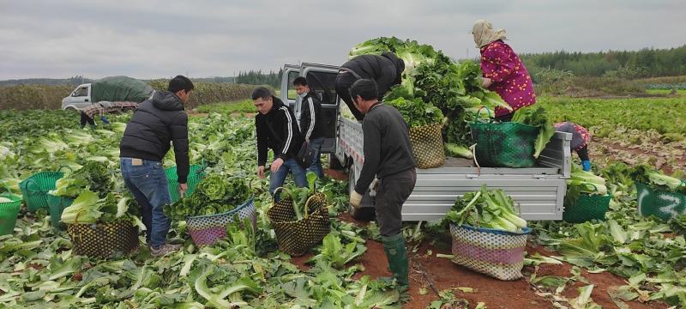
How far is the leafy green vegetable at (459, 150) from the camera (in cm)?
543.8
